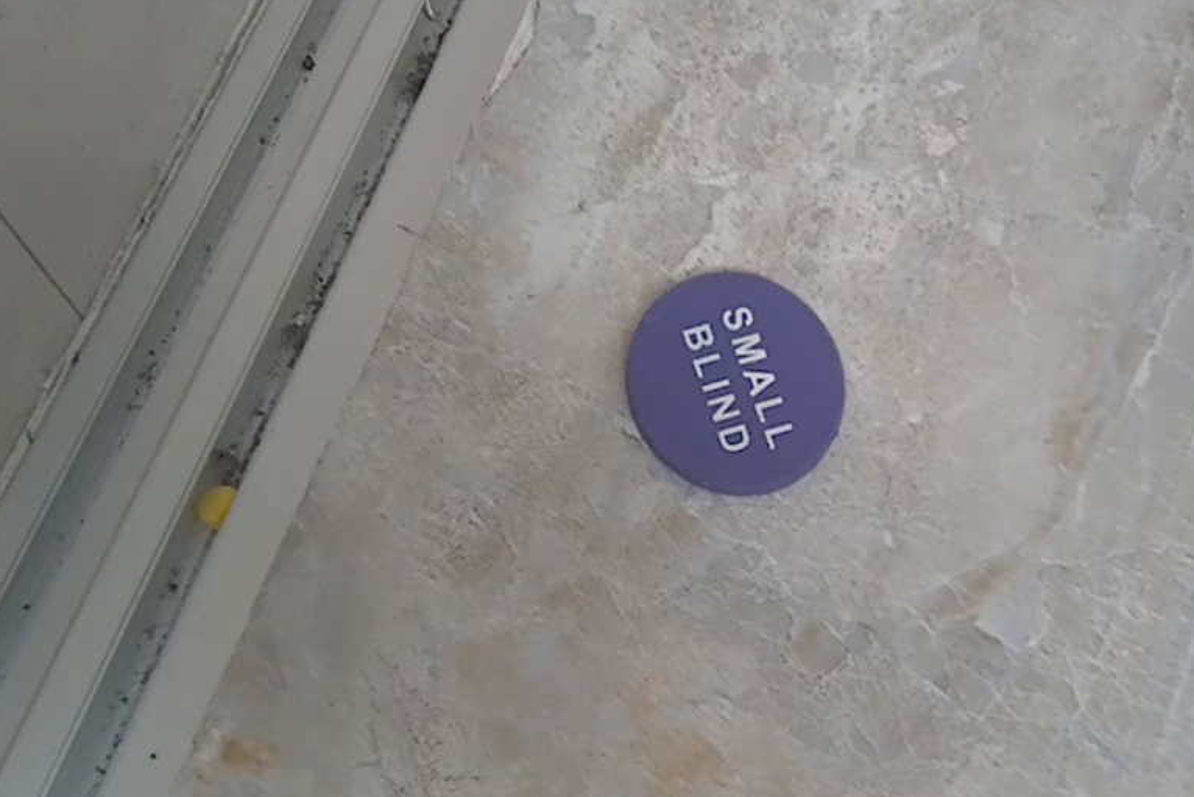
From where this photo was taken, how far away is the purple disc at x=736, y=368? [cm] 22.1cm.
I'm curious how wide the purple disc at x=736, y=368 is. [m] 0.046m.
